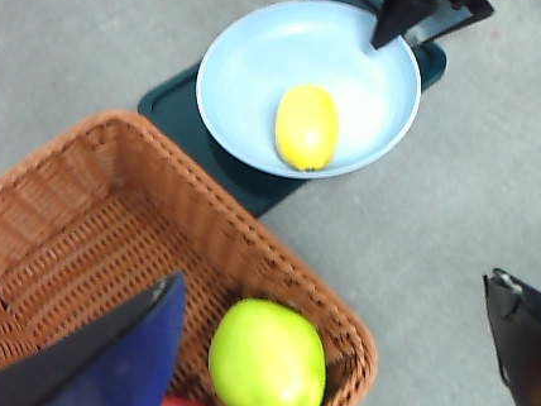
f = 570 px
> Does the lemon near (306, 125) fit in 3 cm of space side to side? Reply YES or NO.
NO
> What is the depth value of the plate near (253, 73) (centimeters)? A rough figure will do.
roughly 56 cm
> What's the camera's distance to the lemon near (306, 125) (centimeters)? A rough figure will do.
roughly 47 cm
> depth from camera for the brown wicker basket near (51, 235)
(Unit: centimeters) A rough figure will do.
roughly 46 cm
